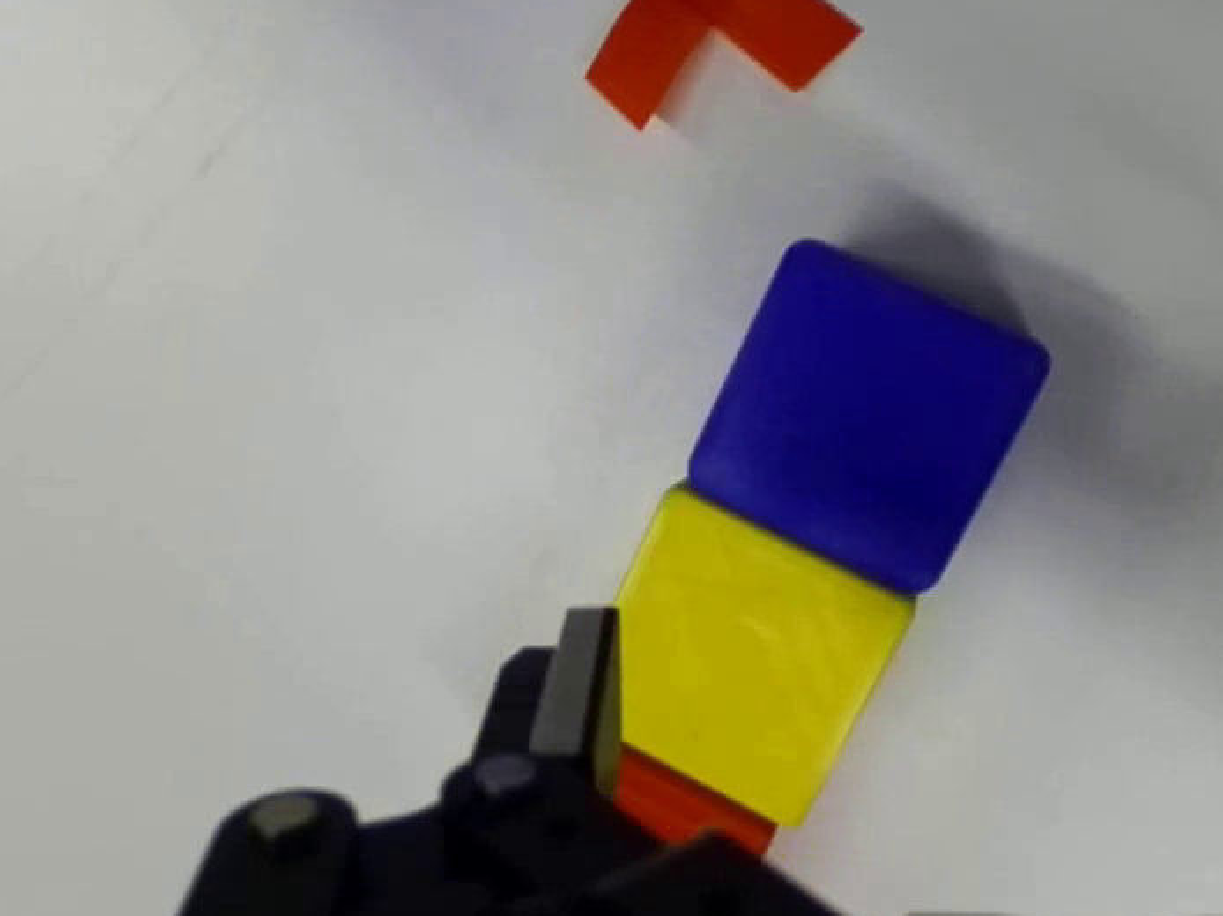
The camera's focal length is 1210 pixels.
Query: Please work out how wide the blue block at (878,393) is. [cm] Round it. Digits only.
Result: 5
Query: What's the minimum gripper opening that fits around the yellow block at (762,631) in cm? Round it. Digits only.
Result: 5
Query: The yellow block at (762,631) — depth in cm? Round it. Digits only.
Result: 22
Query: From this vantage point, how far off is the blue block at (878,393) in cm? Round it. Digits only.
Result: 21
